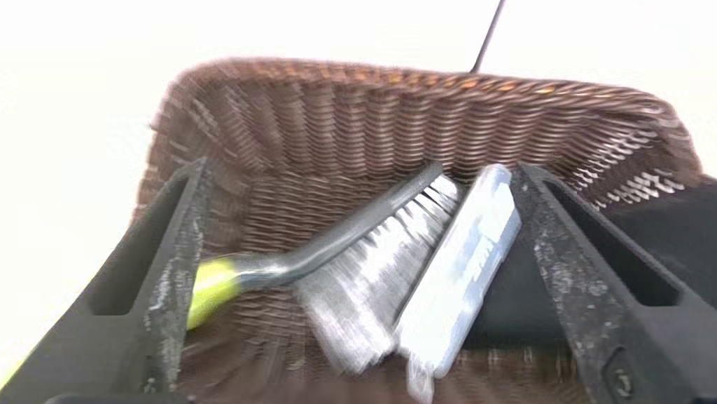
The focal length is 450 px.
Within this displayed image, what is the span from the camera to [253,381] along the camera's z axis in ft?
0.79

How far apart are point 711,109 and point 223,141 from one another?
1.238ft

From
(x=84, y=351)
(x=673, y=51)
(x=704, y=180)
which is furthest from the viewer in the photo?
(x=673, y=51)

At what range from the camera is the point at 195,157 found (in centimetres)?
27.9

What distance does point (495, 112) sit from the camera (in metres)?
0.28

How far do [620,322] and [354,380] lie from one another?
0.654ft

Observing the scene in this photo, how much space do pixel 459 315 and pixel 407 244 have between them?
51 millimetres

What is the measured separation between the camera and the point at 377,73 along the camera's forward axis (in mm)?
271

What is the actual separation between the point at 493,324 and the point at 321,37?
0.20m

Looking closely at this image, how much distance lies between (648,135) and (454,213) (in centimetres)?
11.9

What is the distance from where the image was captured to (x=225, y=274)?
0.744 feet

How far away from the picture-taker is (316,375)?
0.845ft

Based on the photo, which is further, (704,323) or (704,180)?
(704,180)

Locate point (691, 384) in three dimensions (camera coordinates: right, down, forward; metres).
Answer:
(0.046, 0.025, 0.066)

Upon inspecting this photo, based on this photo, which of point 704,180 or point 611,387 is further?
point 704,180

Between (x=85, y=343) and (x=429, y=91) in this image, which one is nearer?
(x=85, y=343)

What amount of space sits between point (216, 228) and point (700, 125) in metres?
0.38

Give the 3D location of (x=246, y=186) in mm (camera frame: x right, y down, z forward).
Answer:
(-86, -12, 342)

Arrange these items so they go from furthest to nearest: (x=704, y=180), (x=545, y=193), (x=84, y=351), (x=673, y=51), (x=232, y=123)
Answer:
(x=673, y=51) > (x=232, y=123) > (x=704, y=180) > (x=545, y=193) > (x=84, y=351)

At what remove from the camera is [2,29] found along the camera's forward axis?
291 millimetres

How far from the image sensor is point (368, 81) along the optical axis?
10.62 inches

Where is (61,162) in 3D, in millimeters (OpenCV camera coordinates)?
(-263, -35, 380)

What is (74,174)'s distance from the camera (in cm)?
37.6
